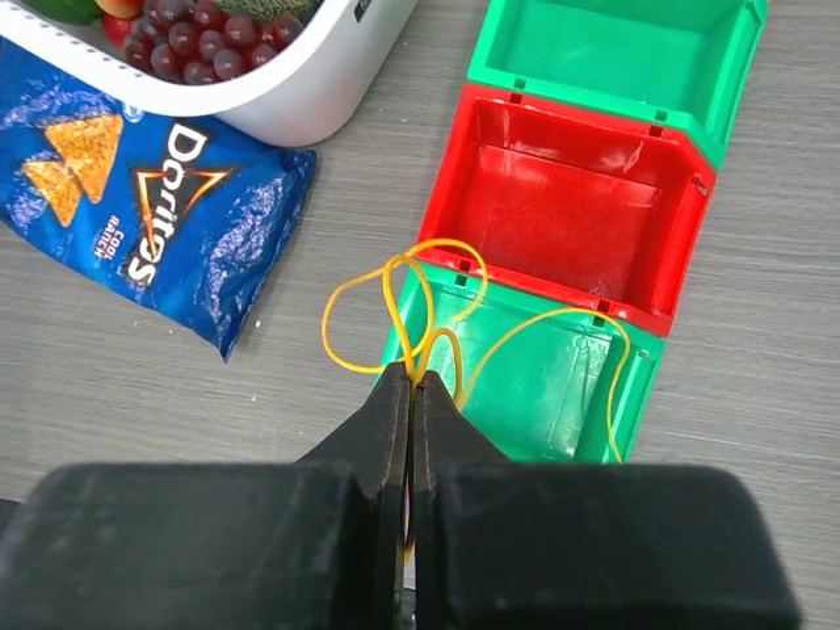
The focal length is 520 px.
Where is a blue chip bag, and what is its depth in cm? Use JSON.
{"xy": [173, 213], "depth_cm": 40.8}
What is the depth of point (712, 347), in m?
0.377
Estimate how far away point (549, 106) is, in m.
0.320
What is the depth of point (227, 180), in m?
0.390
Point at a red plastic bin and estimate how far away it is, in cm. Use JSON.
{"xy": [582, 204], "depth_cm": 38.9}
